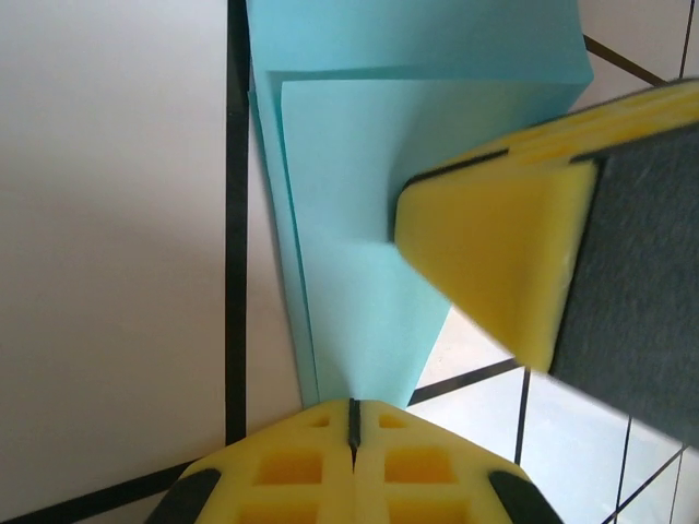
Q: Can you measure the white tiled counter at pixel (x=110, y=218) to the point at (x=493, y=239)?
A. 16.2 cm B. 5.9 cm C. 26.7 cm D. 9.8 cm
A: B. 5.9 cm
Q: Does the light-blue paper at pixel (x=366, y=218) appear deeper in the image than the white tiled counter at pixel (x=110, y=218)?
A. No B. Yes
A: B. Yes
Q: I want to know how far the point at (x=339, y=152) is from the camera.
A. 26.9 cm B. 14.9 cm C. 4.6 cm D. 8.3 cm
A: D. 8.3 cm
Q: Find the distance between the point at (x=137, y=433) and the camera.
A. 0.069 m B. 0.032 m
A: A. 0.069 m
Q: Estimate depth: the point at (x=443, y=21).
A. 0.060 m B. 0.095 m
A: B. 0.095 m
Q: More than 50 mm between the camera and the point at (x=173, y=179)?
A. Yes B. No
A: A. Yes
